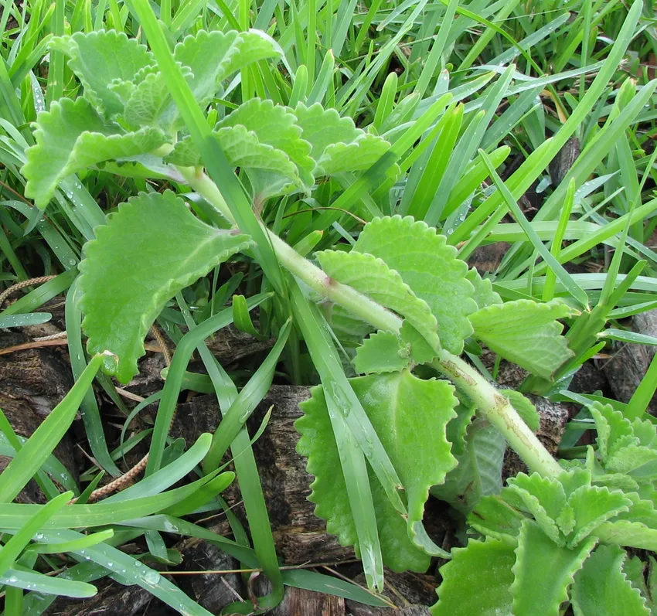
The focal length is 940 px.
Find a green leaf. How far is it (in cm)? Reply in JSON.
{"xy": [402, 450], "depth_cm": 27.3}
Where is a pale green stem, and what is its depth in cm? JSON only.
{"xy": [392, 322], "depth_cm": 28.2}
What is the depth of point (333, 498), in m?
0.28
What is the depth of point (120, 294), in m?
0.27
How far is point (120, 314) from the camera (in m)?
0.27
